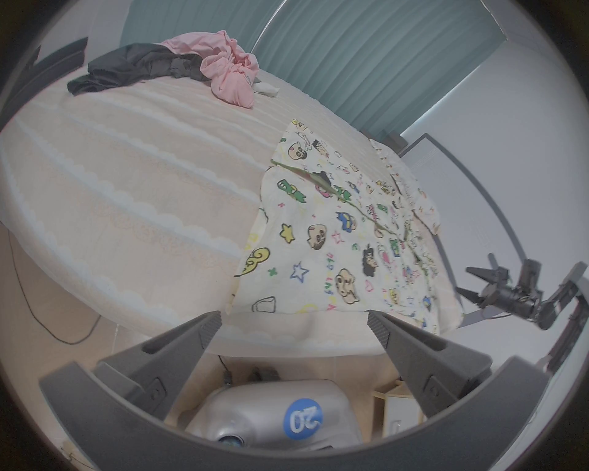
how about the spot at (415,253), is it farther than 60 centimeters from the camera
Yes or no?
No.

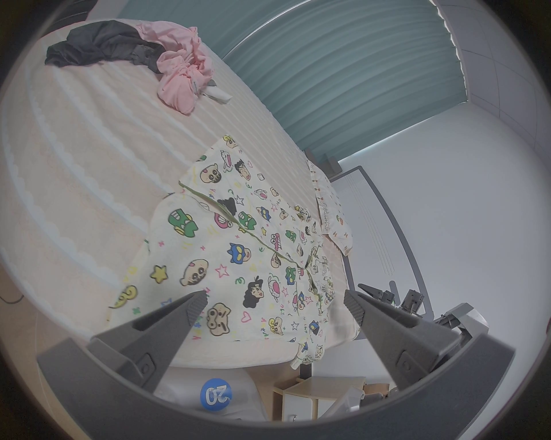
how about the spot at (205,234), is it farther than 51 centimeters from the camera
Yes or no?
No.

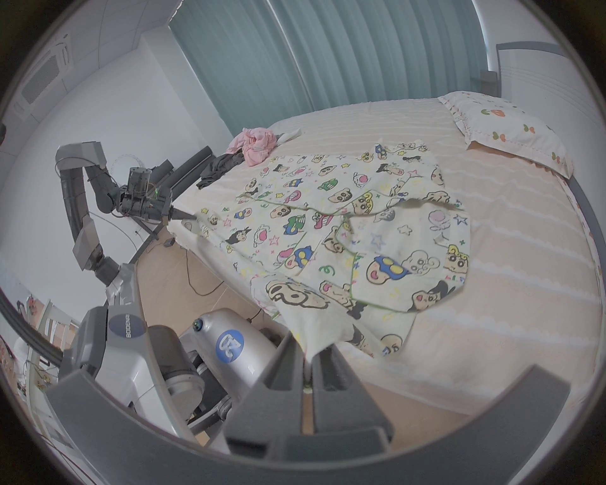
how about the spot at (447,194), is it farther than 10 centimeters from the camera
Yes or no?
Yes.

